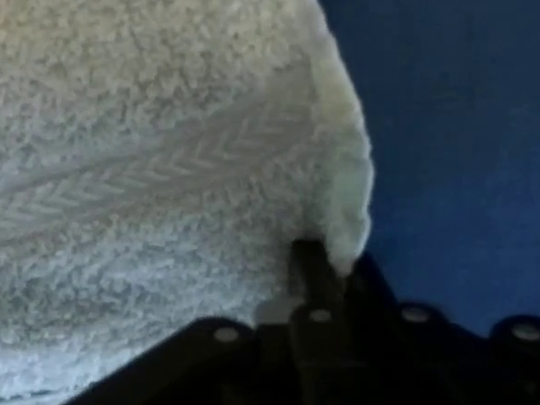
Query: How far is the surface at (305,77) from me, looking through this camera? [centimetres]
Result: That's 15.4 cm.
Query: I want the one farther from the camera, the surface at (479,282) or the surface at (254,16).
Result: Farther: the surface at (479,282)
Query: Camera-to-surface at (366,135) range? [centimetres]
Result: 15.9 cm or so.
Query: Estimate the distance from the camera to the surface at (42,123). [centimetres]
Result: Close to 15.3 cm.
